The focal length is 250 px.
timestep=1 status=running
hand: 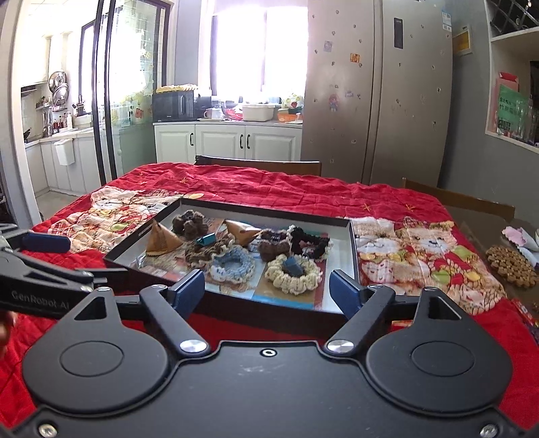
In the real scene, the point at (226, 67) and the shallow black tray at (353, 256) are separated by 239 cm, point to point.
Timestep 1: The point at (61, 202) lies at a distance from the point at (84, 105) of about 146 cm.
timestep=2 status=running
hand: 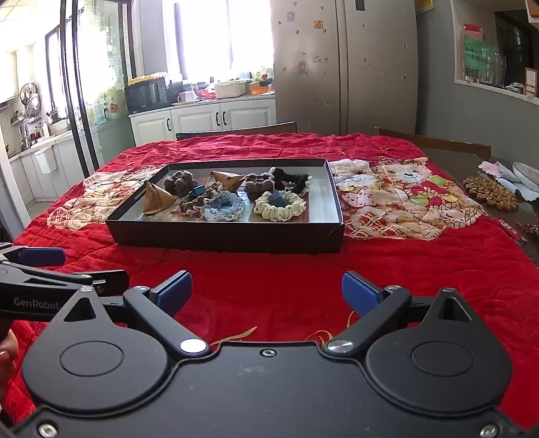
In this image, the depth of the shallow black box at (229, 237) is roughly 29 cm.
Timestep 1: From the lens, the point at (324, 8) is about 108 cm away.
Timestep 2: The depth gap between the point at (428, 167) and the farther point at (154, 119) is 148 cm.
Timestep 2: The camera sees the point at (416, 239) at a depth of 29 cm.
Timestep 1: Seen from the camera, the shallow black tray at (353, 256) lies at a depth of 33 cm.
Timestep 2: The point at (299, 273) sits 26 cm from the camera.
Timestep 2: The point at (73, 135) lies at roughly 147 cm from the camera.
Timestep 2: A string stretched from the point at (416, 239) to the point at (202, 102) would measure 192 cm.
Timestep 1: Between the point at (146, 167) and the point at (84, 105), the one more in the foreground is the point at (146, 167).
